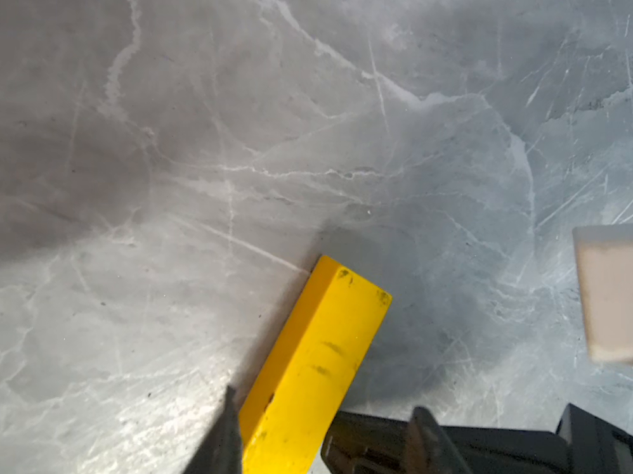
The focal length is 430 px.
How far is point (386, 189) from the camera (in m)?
0.173
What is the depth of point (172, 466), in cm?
14.6
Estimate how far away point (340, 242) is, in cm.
16.7
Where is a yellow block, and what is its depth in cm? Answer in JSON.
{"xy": [309, 370], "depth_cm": 15.0}
